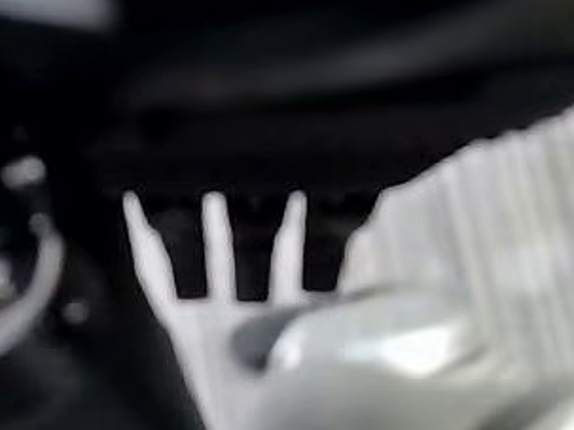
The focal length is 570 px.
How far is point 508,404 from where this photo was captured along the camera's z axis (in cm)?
20.8

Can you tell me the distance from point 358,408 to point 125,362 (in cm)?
14.8

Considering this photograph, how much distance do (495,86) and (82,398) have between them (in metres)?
0.06

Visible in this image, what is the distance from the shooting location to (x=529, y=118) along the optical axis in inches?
2.71

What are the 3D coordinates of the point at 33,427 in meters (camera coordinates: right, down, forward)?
(-0.030, 0.025, 0.062)

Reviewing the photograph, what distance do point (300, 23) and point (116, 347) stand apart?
0.04 m

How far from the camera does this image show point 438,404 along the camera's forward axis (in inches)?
8.04

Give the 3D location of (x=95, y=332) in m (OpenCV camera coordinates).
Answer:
(-0.022, 0.013, 0.062)

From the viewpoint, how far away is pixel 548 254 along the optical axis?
1.925 ft

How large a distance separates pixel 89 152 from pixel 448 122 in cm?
3.9

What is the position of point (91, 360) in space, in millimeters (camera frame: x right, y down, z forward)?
(-22, 17, 62)

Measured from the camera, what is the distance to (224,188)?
75 millimetres

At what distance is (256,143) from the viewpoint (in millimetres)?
65

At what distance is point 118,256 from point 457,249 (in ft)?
1.83

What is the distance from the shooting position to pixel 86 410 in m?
0.07

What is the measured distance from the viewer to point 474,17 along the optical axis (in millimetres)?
56

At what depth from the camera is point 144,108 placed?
0.06m

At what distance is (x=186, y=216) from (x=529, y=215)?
1.803 ft
